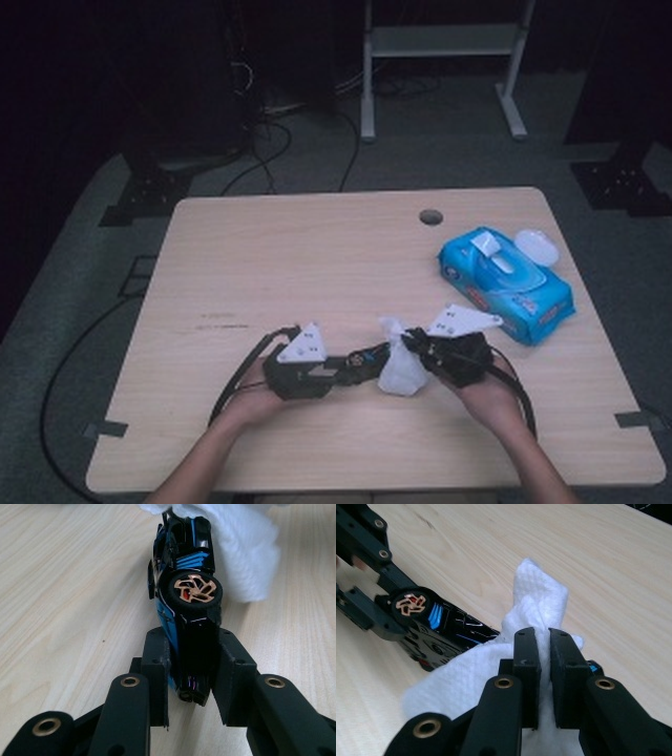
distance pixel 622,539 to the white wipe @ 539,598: 29 cm.
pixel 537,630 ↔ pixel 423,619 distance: 7 cm.
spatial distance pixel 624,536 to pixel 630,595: 14 cm.
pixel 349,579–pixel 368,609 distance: 13 cm.
